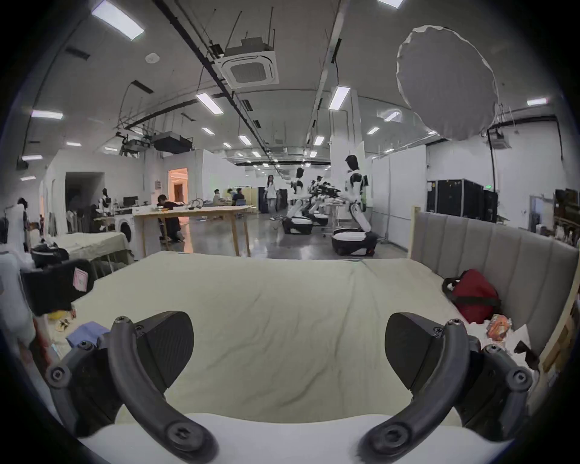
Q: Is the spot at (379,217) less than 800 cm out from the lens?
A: yes
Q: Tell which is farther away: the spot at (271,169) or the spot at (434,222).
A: the spot at (271,169)
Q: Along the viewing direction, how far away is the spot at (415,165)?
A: roughly 213 cm
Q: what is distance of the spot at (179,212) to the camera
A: roughly 185 cm
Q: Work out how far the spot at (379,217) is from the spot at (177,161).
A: roughly 793 cm
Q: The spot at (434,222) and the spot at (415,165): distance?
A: roughly 207 cm
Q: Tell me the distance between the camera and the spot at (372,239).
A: roughly 237 cm
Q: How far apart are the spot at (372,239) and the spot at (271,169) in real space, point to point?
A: roughly 621 cm
